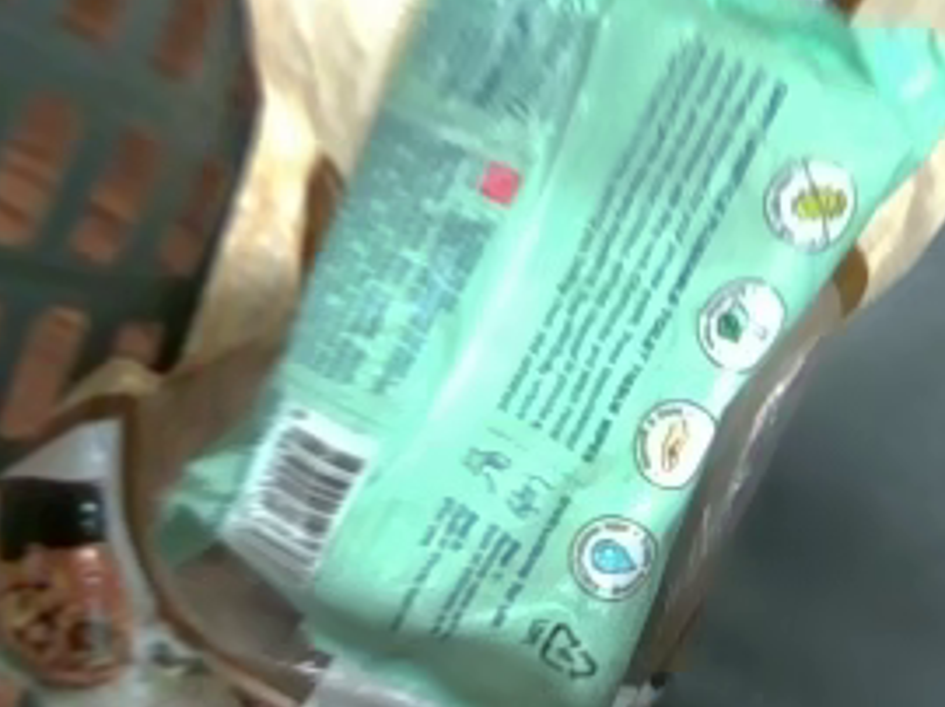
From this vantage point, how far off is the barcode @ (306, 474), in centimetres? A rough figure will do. Approximately 18 centimetres.
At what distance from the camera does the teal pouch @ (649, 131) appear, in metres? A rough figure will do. Approximately 0.16 metres.
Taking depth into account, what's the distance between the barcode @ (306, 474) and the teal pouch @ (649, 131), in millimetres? Approximately 73 millimetres.
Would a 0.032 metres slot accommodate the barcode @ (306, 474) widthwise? Yes.
